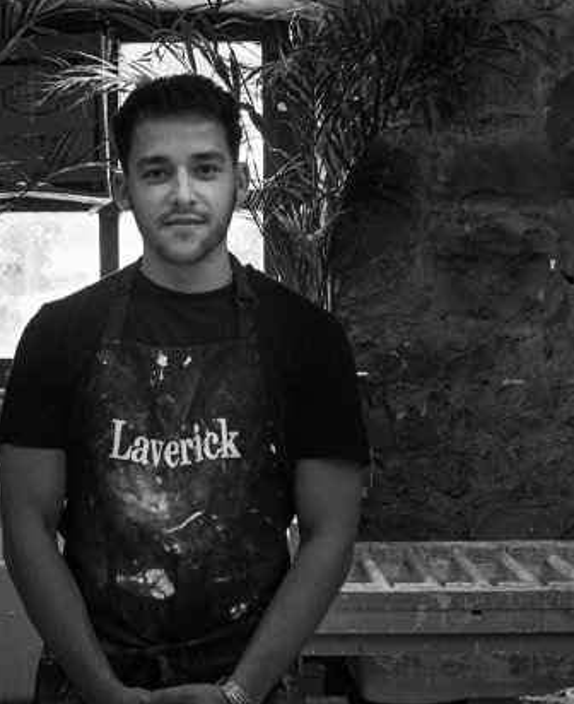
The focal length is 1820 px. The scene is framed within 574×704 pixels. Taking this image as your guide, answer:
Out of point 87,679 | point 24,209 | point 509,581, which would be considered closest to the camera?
point 87,679

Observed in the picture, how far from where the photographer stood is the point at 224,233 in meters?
3.03

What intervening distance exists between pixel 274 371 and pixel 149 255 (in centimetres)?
29

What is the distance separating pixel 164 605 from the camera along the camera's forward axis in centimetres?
296

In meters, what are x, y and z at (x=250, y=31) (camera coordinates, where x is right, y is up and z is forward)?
(-0.10, 0.90, 5.08)

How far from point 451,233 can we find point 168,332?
1791mm

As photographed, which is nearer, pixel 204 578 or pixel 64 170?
pixel 204 578

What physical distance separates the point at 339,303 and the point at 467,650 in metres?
1.11

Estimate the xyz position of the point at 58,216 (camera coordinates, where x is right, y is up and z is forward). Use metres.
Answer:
(-0.63, 0.37, 4.99)

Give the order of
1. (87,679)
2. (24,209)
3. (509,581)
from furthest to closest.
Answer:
(24,209) > (509,581) > (87,679)

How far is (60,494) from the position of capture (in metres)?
3.03

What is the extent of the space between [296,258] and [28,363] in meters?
1.63

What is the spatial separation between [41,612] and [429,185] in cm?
212

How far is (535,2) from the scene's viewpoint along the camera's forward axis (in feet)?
15.4

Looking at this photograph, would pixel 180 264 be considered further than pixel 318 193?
No

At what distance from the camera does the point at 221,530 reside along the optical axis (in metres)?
2.95

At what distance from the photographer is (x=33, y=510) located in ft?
9.75

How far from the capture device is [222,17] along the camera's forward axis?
4997 mm

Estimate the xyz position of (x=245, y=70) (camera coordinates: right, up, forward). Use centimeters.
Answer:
(-10, 71, 456)

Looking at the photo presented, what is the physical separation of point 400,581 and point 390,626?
0.24 m

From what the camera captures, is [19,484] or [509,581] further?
[509,581]

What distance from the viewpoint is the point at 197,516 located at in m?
2.95

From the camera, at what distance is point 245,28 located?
16.6 feet
